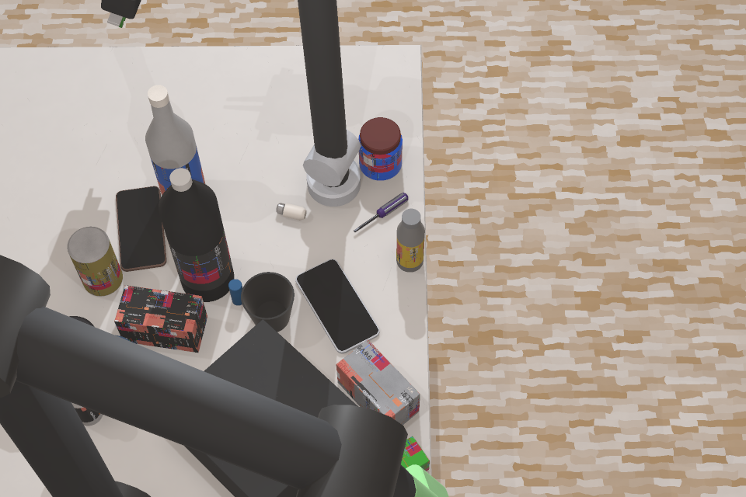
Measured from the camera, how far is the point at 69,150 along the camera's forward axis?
2.172 metres

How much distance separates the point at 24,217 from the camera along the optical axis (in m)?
2.105

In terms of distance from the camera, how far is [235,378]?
1.857 meters

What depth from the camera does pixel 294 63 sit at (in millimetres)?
2260

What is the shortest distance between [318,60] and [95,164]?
1.840 feet

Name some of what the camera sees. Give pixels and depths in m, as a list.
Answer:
- phone [140, 229]: 2.082 m
- cylinder [235, 291]: 1.975 m

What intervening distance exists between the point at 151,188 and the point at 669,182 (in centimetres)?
136.8

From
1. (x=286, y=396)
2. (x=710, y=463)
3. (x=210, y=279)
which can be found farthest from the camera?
(x=710, y=463)

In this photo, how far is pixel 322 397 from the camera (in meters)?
1.840

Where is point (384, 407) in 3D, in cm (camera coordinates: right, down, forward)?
(1.7, 23.8, 185.2)

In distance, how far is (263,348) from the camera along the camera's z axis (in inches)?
74.03

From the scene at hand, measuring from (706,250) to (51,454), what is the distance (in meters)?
1.886

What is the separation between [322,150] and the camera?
6.549 ft

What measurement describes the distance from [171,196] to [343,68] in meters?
0.573

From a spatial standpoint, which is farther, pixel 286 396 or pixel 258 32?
pixel 258 32

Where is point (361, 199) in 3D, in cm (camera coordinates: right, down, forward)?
(-1.9, -8.4, 211.6)

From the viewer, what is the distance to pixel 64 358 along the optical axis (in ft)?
3.753

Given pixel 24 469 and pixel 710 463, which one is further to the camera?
pixel 710 463
